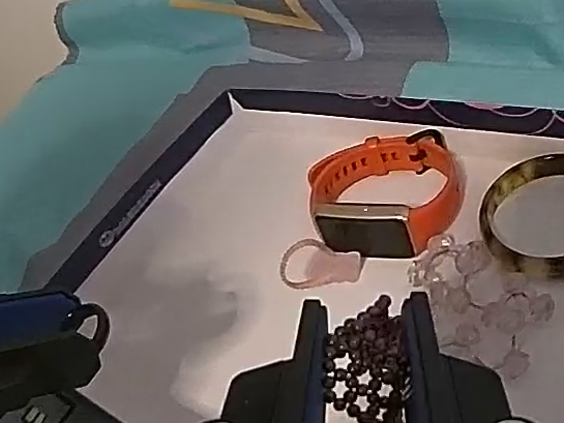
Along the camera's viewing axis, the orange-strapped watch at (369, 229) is 25.3 cm out.
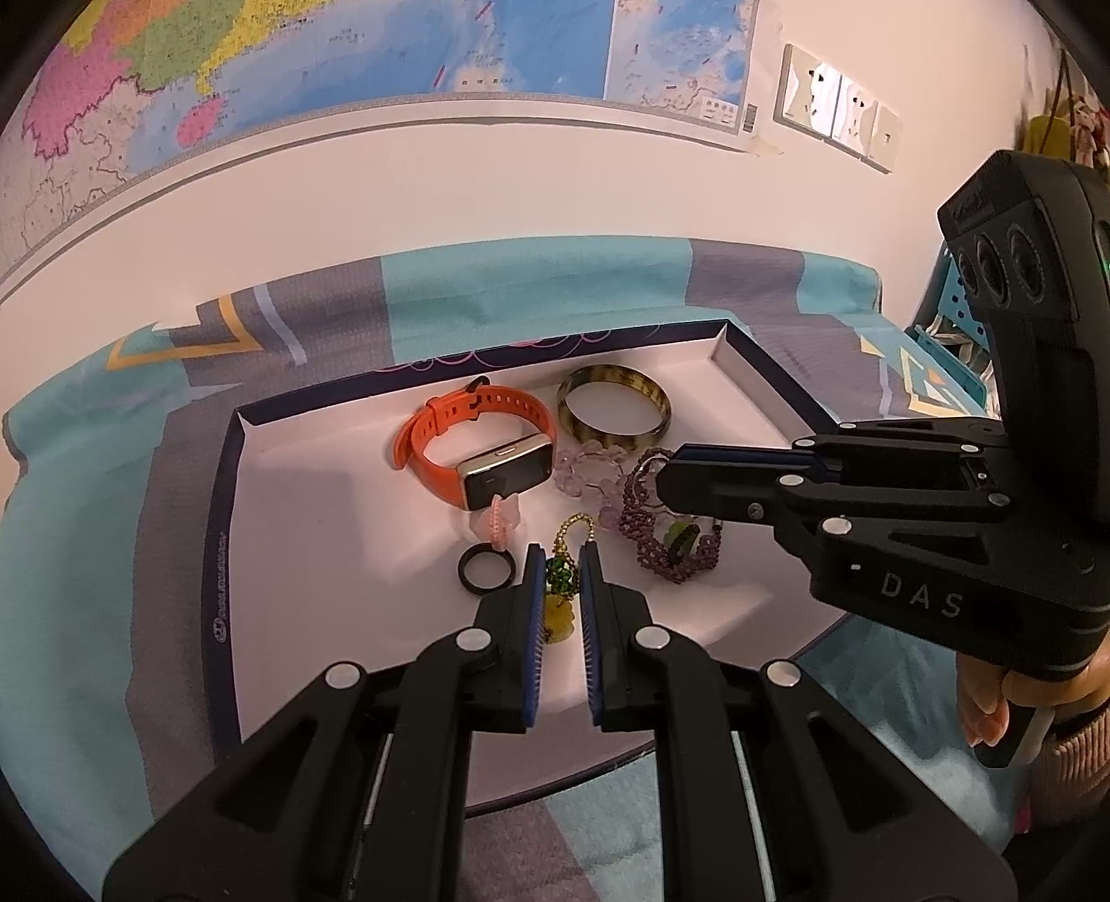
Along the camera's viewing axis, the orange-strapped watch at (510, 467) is 17.0 cm out.
